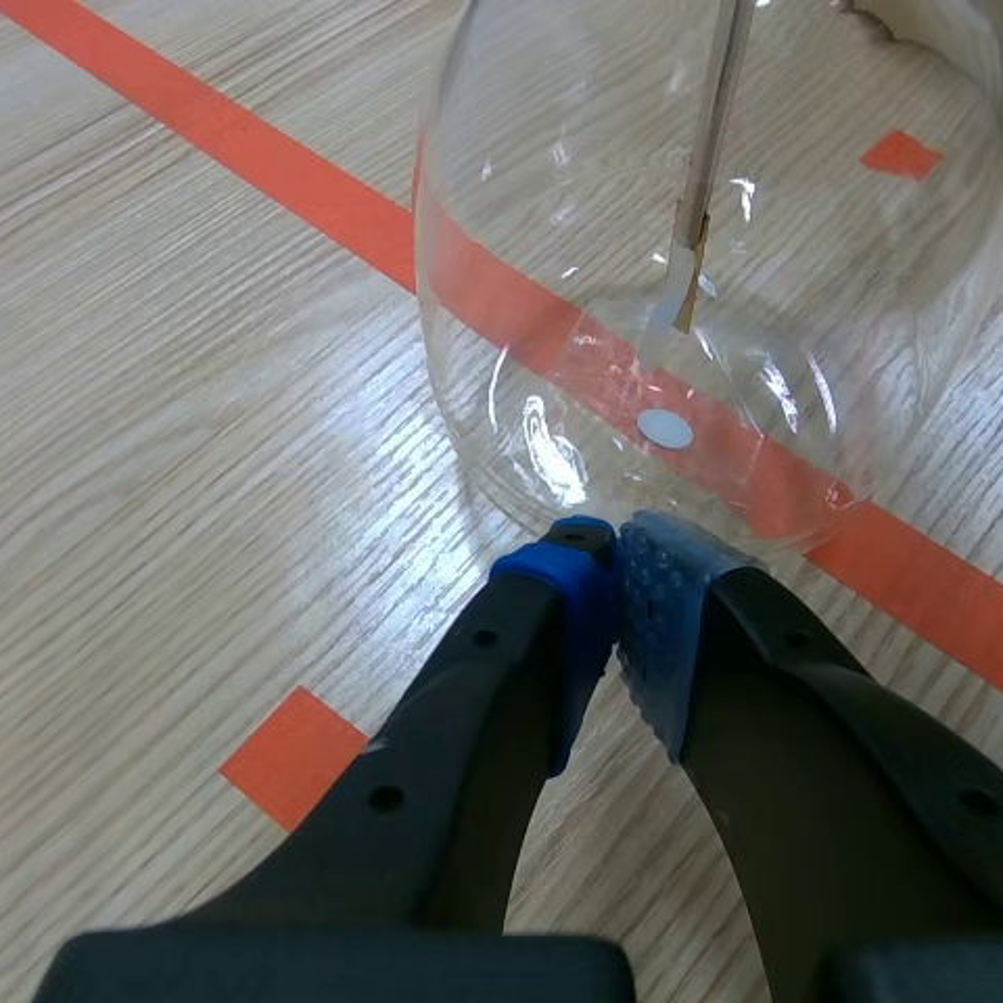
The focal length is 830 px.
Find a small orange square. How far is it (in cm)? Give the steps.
Position in the image: (297, 753)
Edge pixels: (255, 801), (333, 711)
Size in pixels = sqrt((333 - 255)^2 + (801 - 711)^2) = 119 px
True size ≈ 1.9 cm
Distance from the camera = focal length * true size / size in pixels = 830 * 1.9 / 119 = 13.3 cm
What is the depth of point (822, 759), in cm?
7.7
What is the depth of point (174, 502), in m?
0.168
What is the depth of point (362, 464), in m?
0.172
